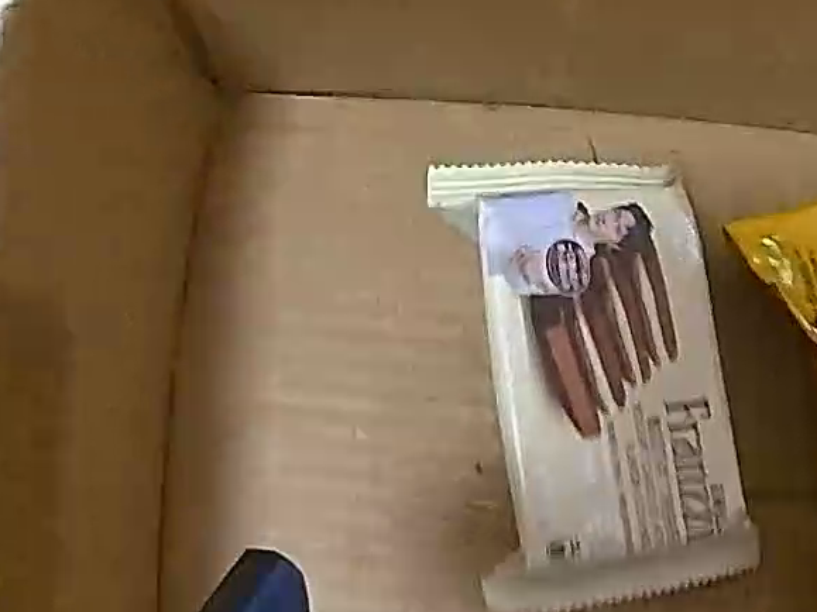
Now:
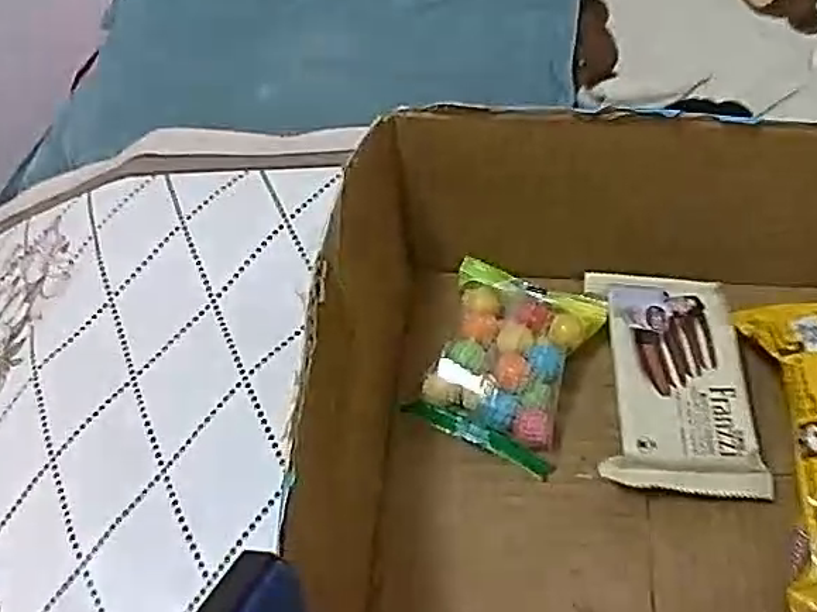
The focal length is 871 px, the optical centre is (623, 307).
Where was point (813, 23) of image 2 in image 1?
out of view
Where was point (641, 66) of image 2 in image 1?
out of view
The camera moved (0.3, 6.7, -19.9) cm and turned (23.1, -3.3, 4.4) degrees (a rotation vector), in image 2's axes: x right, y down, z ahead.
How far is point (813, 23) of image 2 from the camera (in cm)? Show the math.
Match in image 1: out of view, so can't triangulate
Depth by eye: about 124.5 cm
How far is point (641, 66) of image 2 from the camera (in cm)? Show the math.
Match in image 1: out of view, so can't triangulate
Depth by eye: about 123.3 cm
